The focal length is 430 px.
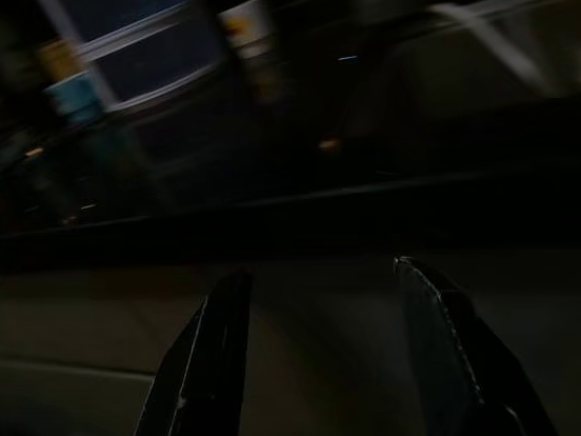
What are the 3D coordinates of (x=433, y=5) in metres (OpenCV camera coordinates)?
(0.193, -0.288, 0.569)

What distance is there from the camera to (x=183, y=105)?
2.014ft

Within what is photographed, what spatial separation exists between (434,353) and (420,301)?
0.042 ft

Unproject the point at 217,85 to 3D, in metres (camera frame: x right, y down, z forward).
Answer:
(-0.114, -0.207, 0.659)

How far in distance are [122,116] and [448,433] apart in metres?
0.75

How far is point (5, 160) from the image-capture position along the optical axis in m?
0.79

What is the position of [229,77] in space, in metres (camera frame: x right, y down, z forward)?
(-0.098, -0.228, 0.681)

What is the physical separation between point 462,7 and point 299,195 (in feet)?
1.56

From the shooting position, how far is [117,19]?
0.64 m

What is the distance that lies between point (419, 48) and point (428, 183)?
0.43 m

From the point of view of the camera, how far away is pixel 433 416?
0.266 ft

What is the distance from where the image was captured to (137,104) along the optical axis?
2.345 ft

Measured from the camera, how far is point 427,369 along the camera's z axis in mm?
86

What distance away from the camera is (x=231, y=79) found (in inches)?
26.13

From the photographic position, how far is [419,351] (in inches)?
3.55

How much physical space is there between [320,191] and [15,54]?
0.86m

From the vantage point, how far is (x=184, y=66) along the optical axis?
2.264ft

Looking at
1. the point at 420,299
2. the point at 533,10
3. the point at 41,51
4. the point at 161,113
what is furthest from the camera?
the point at 41,51

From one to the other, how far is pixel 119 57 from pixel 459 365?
730 millimetres

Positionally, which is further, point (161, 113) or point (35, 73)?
point (35, 73)

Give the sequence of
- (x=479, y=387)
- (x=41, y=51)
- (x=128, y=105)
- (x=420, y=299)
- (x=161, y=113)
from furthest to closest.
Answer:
(x=41, y=51), (x=128, y=105), (x=161, y=113), (x=420, y=299), (x=479, y=387)

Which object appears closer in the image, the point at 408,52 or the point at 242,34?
the point at 408,52

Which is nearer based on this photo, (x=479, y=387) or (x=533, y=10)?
(x=479, y=387)
